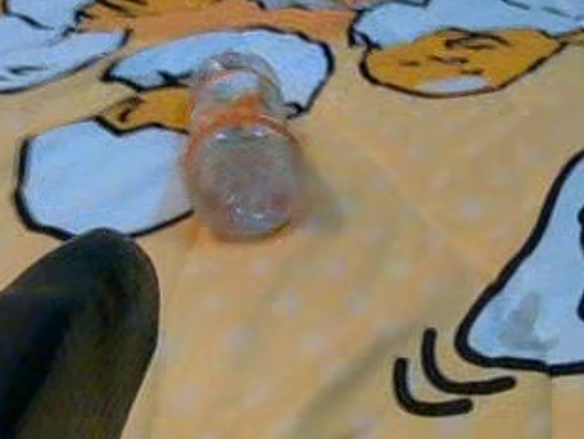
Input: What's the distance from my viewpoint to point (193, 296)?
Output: About 32.3 cm from the camera.
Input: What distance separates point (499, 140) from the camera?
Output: 40.6 cm, roughly.
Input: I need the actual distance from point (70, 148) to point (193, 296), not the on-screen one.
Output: ~14.5 cm
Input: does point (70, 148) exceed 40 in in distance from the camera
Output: no
